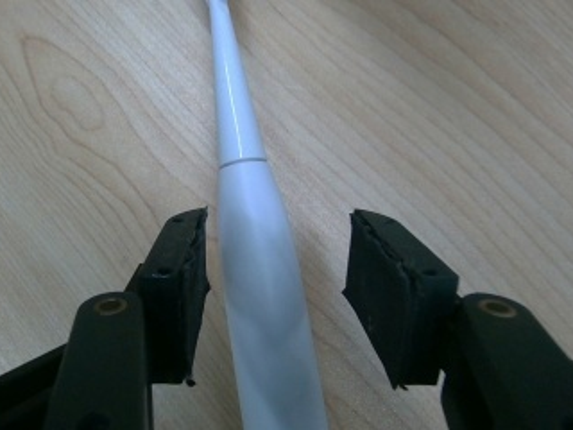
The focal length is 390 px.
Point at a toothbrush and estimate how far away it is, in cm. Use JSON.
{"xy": [267, 314], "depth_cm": 9.5}
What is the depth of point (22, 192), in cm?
13.6
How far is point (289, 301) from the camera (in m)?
0.095
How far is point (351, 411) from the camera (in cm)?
12.9
